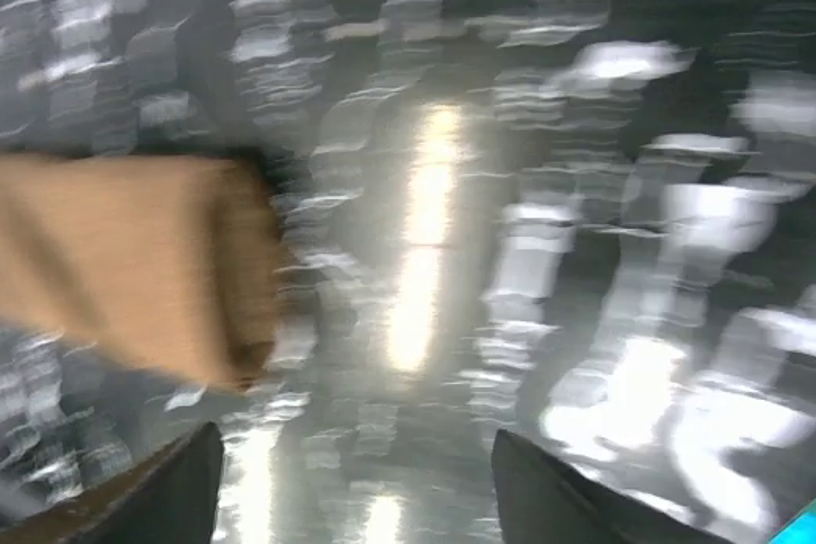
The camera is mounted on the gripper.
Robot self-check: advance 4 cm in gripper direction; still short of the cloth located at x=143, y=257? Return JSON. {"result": true}
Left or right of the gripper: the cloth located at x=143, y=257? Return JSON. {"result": "left"}
